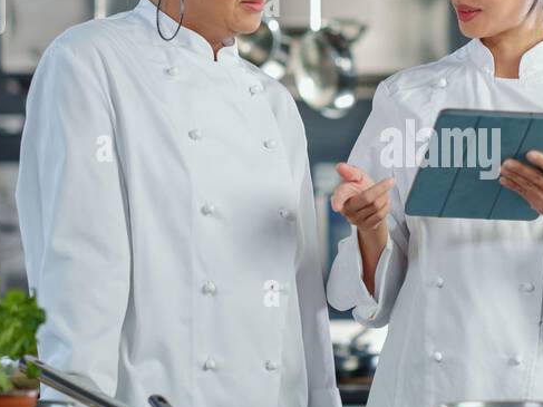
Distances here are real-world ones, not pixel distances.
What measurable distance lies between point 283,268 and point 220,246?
0.12 m

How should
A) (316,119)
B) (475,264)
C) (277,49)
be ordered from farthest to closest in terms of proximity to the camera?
(316,119) → (277,49) → (475,264)

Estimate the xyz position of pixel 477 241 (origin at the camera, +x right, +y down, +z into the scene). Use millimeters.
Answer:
(318, 59, 2151)

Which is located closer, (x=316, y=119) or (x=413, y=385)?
(x=413, y=385)

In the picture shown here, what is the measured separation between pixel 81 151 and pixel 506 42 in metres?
0.72

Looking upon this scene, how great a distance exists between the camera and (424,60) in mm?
6897

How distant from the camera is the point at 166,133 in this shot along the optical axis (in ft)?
7.03

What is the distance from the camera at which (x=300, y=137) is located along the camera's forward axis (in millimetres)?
2308

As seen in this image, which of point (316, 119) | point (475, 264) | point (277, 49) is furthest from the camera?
point (316, 119)

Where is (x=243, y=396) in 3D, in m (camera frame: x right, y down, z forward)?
(-0.04, 0.29, 2.13)

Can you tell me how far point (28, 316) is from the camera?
5.48 ft

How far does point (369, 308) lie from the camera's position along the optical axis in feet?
7.17

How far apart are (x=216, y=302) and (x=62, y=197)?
28 centimetres

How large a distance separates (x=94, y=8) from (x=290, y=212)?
16.3 feet

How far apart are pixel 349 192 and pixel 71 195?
0.40m

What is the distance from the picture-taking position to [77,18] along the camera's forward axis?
277 inches

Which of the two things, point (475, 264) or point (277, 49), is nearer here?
point (475, 264)

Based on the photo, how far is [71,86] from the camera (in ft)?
6.90

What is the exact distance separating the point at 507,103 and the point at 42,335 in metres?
0.81

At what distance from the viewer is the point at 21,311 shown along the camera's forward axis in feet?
5.46

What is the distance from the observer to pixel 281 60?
5330 mm

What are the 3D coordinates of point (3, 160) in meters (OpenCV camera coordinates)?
(-1.49, -0.24, 8.10)
